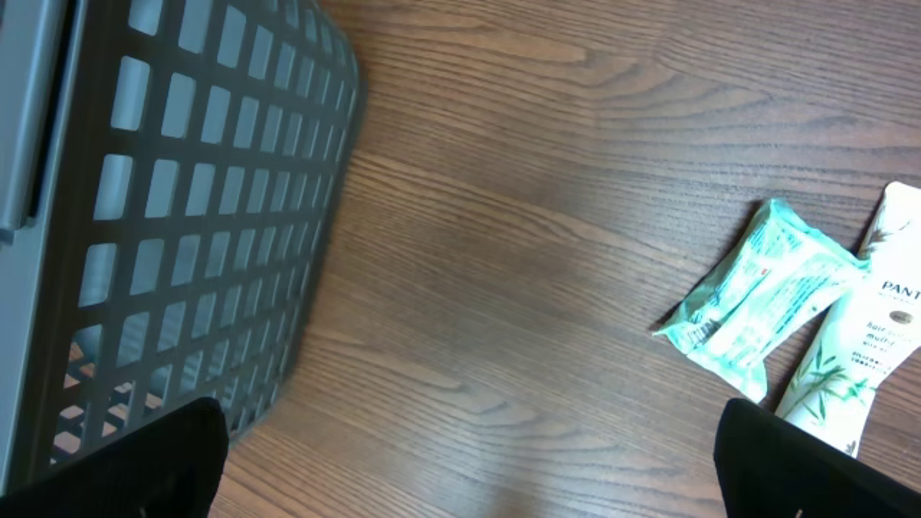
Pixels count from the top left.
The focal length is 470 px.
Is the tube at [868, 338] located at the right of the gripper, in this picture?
yes
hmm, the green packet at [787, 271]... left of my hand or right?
right
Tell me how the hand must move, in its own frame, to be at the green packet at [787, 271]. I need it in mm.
right by 215 millimeters / down by 68 millimeters / forward by 201 millimeters
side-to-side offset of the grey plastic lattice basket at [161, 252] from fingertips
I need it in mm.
left by 137 millimeters
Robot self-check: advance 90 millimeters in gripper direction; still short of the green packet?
yes
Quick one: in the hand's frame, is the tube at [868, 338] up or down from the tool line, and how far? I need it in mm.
down by 100 millimeters
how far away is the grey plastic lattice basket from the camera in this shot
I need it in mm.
213 millimeters
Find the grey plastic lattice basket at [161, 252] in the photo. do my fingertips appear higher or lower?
lower
